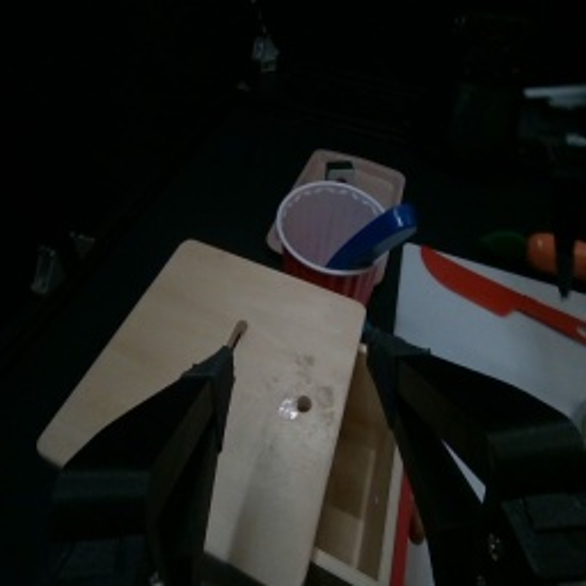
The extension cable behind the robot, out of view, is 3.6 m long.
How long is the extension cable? 3.6 m
Figure out whether the wooden box at pixel (211, 310) or point (232, 548) is nearer the camera. point (232, 548)
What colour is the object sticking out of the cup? The object sticking out of the cup is blue.
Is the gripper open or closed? It is open.
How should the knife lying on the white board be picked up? Grip it by the handle and keep clear of the blade.
how far away is point (401, 181) from the camera in this shot
(in centimeters) Number only. 46.9
